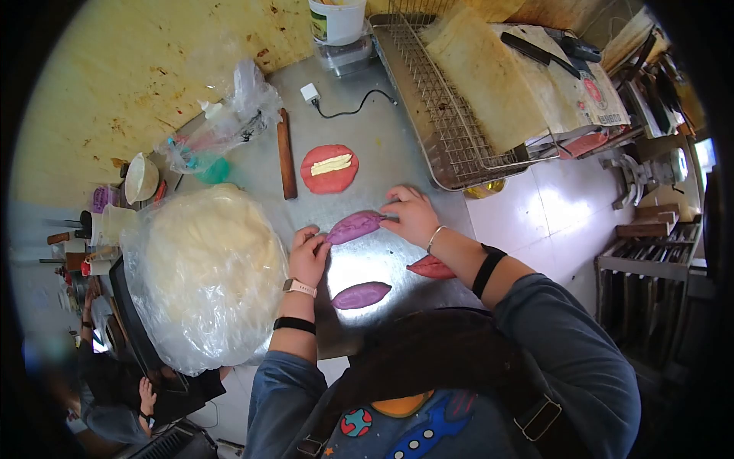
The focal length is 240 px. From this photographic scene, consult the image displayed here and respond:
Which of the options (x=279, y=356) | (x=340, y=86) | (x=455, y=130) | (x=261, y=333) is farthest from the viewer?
(x=340, y=86)

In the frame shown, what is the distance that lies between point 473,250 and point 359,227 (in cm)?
22.0

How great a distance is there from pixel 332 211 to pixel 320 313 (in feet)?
1.054

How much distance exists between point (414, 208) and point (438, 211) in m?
0.104

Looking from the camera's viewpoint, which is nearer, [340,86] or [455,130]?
[455,130]

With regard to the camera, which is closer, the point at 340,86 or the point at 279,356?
the point at 279,356

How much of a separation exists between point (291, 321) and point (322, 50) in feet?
1.928

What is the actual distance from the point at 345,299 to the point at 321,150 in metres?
0.331

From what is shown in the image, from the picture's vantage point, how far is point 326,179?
0.497 m

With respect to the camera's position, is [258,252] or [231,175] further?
[231,175]

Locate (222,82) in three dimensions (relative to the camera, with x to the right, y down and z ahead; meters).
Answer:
(-0.388, -0.394, 0.452)

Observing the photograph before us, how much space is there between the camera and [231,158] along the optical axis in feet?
1.798

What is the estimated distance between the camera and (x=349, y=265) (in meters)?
0.495

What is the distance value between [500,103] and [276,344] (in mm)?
675

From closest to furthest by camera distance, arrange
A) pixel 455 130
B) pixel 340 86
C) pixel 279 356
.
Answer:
1. pixel 279 356
2. pixel 455 130
3. pixel 340 86

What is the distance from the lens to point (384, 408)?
0.634ft

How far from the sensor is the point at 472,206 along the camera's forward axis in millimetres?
1267

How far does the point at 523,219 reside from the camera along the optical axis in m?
1.239

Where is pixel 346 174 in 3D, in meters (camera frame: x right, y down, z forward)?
(-0.044, -0.120, 0.501)

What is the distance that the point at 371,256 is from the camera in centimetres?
49.2

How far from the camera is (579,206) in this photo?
4.127ft

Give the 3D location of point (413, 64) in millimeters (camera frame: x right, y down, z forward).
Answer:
(118, -407, 471)

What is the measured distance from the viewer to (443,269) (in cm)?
43.9
